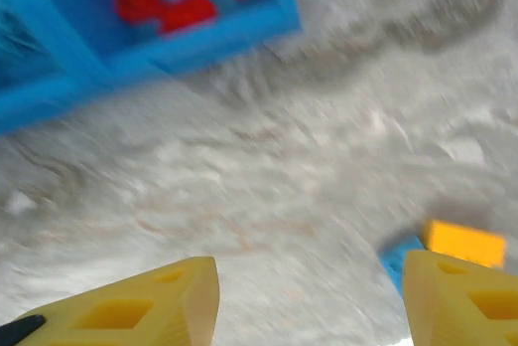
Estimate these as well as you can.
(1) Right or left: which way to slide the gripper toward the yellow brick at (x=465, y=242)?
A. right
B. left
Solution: A.
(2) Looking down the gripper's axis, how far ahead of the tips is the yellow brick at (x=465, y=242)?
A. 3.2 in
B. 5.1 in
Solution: B.
